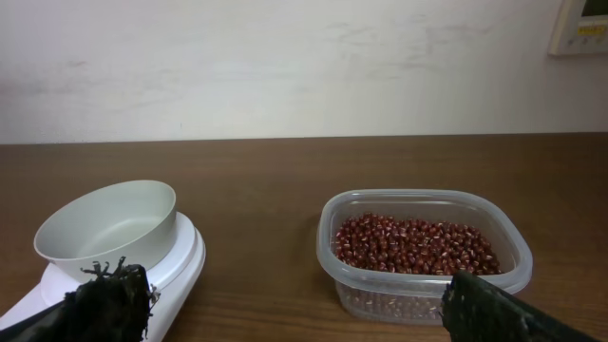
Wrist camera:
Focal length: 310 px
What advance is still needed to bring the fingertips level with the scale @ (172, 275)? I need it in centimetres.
Around 14.6 cm forward.
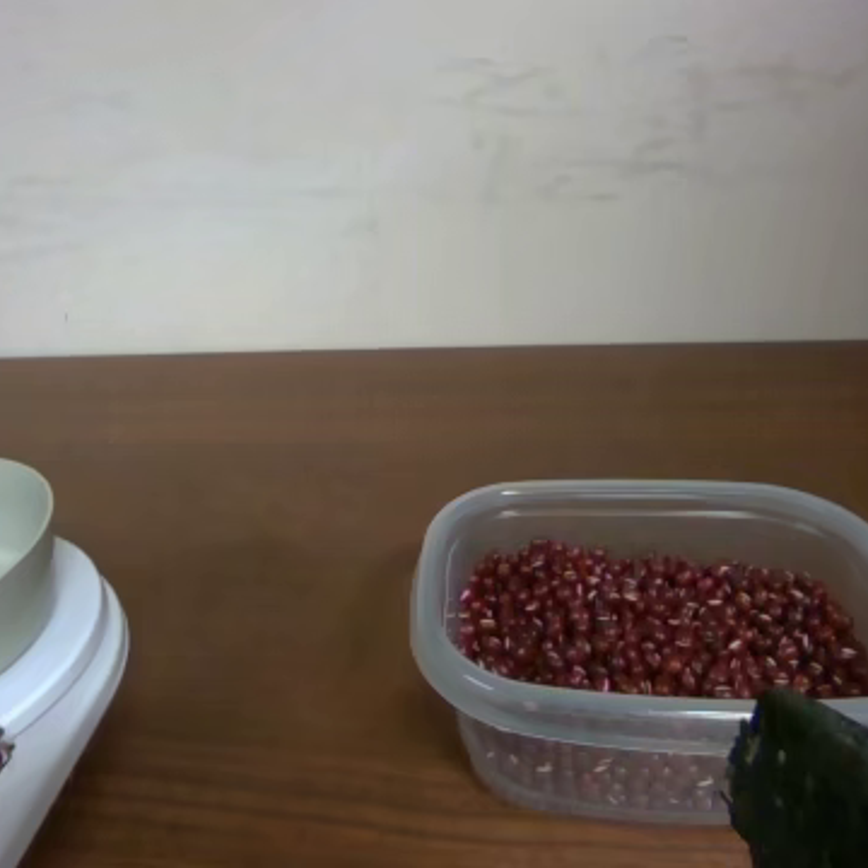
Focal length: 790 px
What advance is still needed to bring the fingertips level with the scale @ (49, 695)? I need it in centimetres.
Around 14.9 cm forward.
